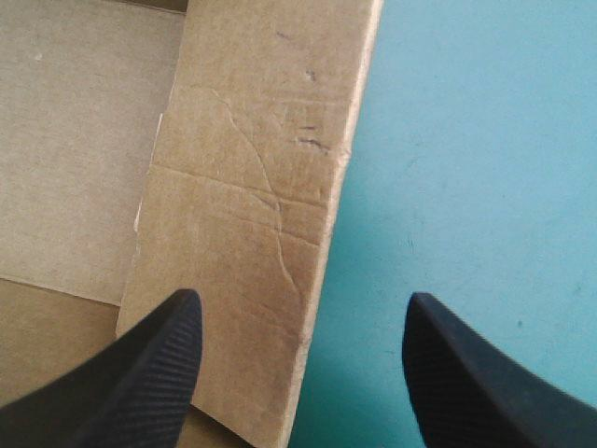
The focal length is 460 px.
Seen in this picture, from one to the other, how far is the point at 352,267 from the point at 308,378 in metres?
0.070

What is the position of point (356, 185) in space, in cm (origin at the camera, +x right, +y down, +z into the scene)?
(3.4, -1.0, 26.4)

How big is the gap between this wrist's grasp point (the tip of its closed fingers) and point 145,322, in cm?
4.2

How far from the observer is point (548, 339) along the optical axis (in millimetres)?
259

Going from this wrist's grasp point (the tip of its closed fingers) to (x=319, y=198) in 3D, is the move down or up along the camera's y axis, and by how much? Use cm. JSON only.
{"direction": "up", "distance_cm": 3.3}

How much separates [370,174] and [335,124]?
11.7 cm

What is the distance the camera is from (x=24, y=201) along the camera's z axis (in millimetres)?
281

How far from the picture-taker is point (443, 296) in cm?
26.2

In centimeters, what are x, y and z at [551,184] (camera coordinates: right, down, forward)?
(14.0, -1.0, 25.6)

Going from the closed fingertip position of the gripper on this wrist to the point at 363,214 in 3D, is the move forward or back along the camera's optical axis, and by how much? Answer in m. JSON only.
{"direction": "forward", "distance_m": 0.142}

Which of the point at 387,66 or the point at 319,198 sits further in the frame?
the point at 387,66

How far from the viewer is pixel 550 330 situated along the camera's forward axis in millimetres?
258

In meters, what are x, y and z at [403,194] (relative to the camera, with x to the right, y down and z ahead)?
(0.060, -0.004, 0.262)

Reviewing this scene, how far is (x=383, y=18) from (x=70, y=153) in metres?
0.199

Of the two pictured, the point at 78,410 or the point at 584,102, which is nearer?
the point at 78,410

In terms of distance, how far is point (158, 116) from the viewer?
273 mm

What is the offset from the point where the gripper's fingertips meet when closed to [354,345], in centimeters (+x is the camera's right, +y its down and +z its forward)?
(3.2, 5.1, 14.5)

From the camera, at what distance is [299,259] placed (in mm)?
155

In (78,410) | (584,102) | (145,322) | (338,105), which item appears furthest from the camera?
(584,102)

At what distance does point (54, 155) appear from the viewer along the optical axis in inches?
10.95

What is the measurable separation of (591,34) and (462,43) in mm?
68

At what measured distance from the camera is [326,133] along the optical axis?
0.500 feet

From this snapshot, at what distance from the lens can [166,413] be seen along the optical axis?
0.315 feet

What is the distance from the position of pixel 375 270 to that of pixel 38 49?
238 millimetres

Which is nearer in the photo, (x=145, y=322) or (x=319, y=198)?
(x=145, y=322)

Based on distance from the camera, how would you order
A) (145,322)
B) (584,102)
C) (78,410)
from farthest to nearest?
(584,102), (145,322), (78,410)

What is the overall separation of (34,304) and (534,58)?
308mm
